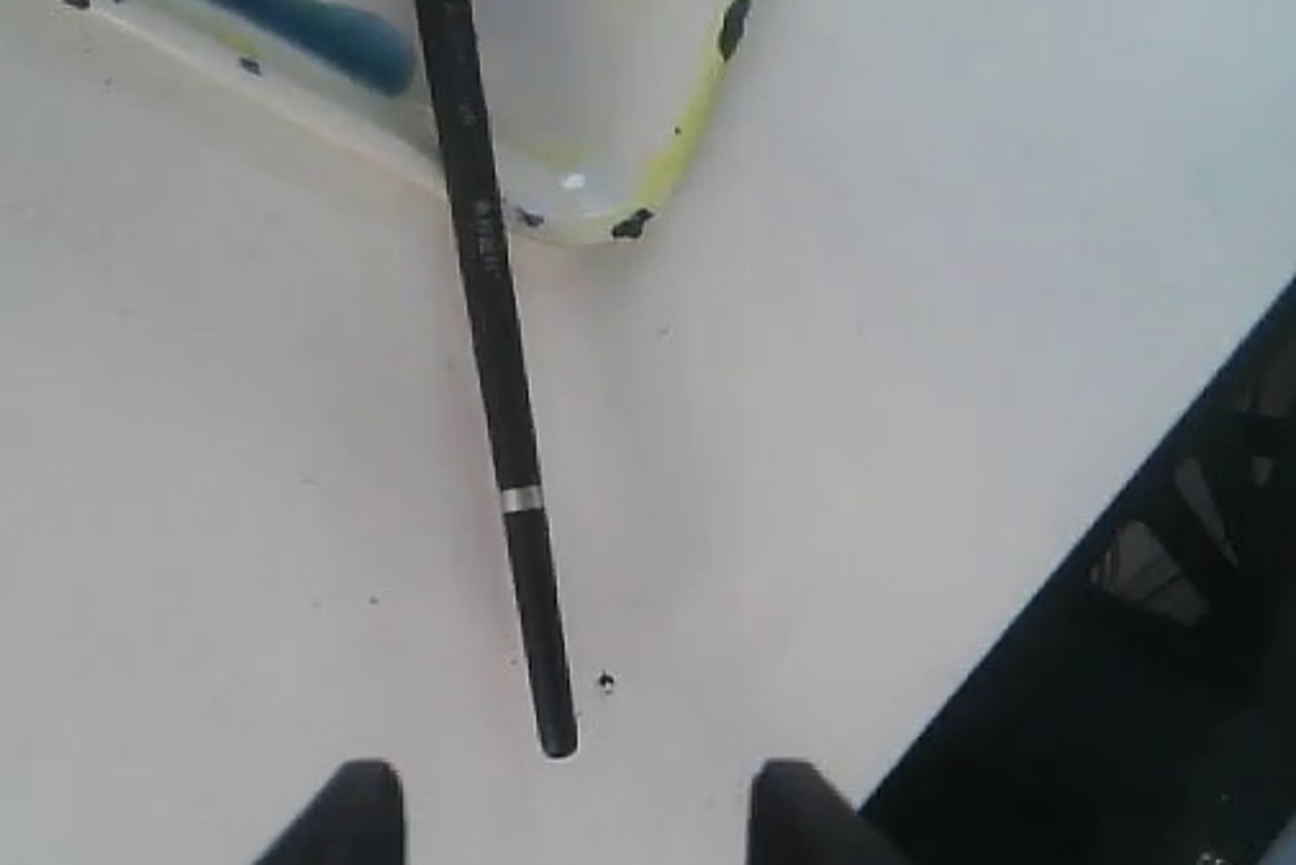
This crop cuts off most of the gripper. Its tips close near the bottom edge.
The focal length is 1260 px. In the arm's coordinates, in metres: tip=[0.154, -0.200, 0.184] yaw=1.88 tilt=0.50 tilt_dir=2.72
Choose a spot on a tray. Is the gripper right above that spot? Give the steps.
Tray: at (606, 47)
Going straight down, the gripper lands at: (308, 669)
Offset right in the picture ≈ 0.066 m
Offset up in the picture ≈ 0.141 m
Picture right, in the arm's axes = (cos(yaw), sin(yaw)) = (cos(1.88), sin(1.88)) = (-0.304, 0.953)
Picture up, in the arm's axes = (-sin(yaw), cos(yaw)) = (-0.953, -0.304)
Move = offset right · picture right + offset up · picture up = 0.066 · (-0.304, 0.953) + 0.141 · (-0.953, -0.304) = (-0.154, 0.020) m
Goal = tip + move = (0.154, -0.200) + (-0.154, 0.020) = (0.000, -0.180) m
Length of the move = √((-0.154)² + 0.020²) = 0.155 m
Lined up (within 0.02 m)? 0.155 ≥ 0.02, so no
